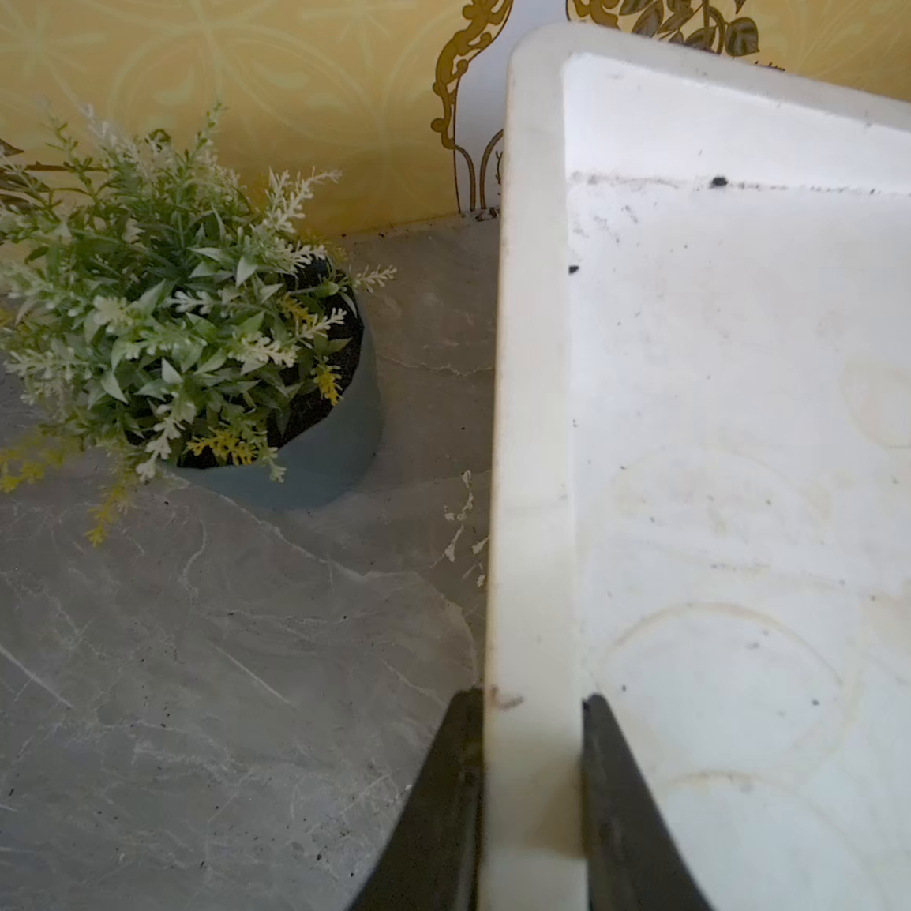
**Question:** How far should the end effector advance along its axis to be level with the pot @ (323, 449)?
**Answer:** That'd be 18.4 cm.

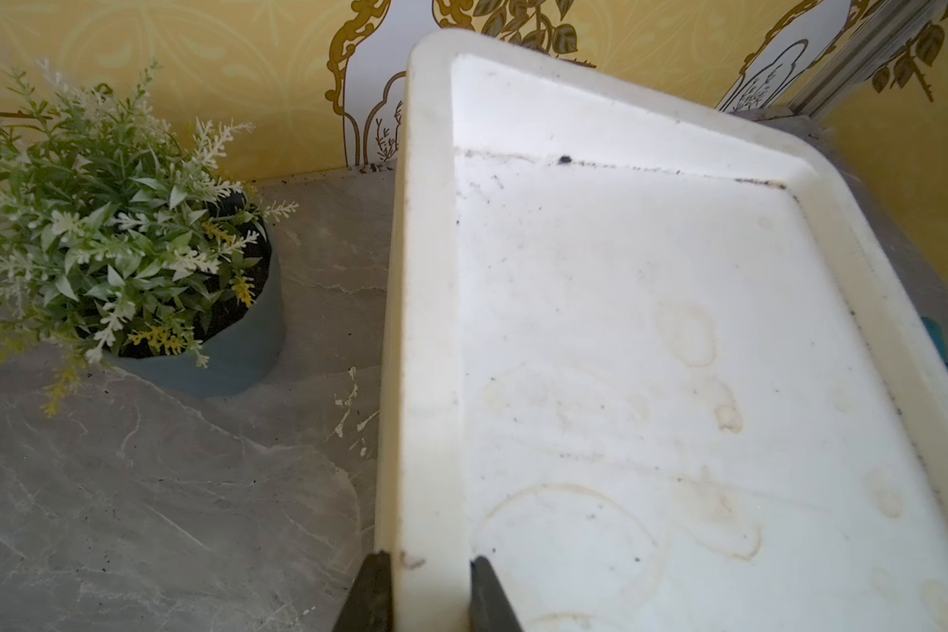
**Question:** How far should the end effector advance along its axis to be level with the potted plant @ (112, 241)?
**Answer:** That'd be 12.4 cm.

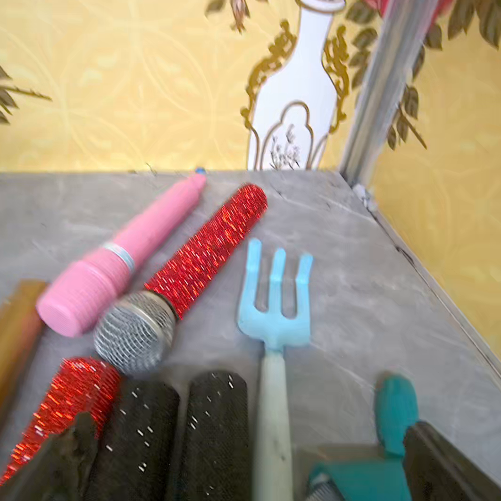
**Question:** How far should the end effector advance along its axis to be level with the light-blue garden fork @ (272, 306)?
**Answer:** That'd be 16.9 cm.

